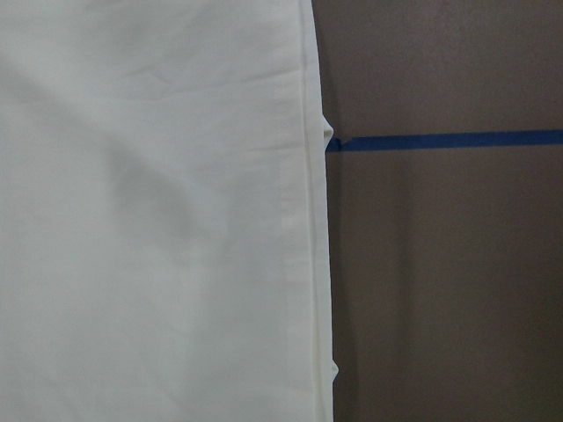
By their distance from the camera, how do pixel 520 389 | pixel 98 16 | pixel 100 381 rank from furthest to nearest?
pixel 98 16 → pixel 100 381 → pixel 520 389

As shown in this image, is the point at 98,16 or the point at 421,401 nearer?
the point at 421,401

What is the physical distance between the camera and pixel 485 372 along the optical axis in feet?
0.87

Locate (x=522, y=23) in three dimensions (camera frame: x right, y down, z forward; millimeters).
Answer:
(162, -126, 274)

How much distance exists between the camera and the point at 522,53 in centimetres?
27.3

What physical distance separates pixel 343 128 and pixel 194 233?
0.421ft

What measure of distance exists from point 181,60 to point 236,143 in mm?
77

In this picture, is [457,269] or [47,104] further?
[47,104]

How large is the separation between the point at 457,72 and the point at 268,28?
136mm

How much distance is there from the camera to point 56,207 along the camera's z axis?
307 millimetres

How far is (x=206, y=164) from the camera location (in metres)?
0.29

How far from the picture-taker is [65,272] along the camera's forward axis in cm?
30.3

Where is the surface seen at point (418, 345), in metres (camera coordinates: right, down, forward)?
(0.091, 0.091, 0.272)

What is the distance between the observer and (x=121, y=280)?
0.30 m

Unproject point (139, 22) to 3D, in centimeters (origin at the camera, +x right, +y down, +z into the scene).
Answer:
(-10.9, -14.3, 31.0)

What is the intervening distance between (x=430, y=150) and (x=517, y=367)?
0.501 feet

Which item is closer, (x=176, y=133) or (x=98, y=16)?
(x=176, y=133)

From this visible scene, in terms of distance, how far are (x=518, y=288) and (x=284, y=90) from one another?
206mm

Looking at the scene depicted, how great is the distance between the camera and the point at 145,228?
0.966 ft

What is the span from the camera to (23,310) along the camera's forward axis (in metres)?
0.31

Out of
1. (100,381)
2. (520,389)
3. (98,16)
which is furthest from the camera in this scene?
(98,16)

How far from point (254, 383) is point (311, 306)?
66 millimetres

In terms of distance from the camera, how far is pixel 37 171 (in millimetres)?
310
